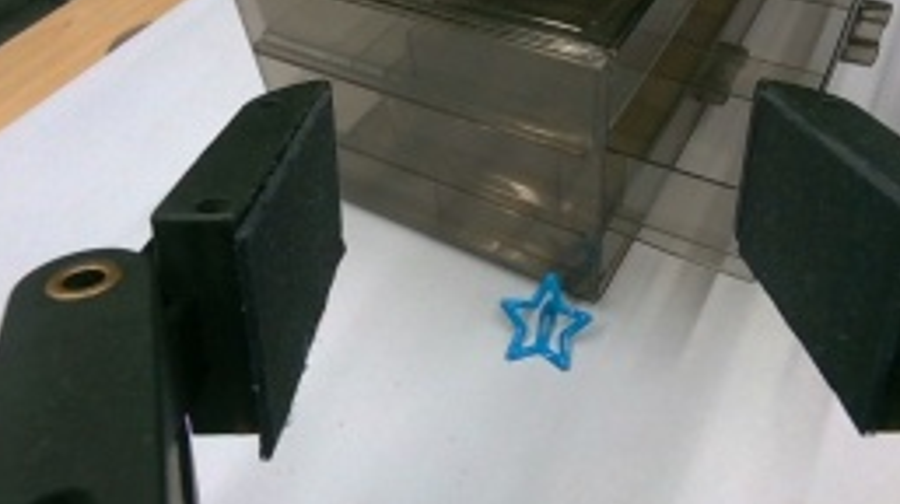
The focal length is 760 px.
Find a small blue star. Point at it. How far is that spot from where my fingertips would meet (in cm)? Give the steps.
Where the fingertips would meet: pixel (554, 185), depth ≈ 11.2 cm
Small blue star: pixel (551, 306), depth ≈ 26.2 cm
Forward = object depth - fingertip depth = 26.2 - 11.2 = 15.0 cm
Right of the fingertips ≈ 1.2 cm
Down from the fingertips ≈ 4.4 cm
Distance = √(forward² + right² + down²) = √(15.0² + 1.2² + 4.4²) = 15.7 cm
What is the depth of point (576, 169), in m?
0.22
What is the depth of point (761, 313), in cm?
25.6
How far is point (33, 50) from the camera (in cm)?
44.1
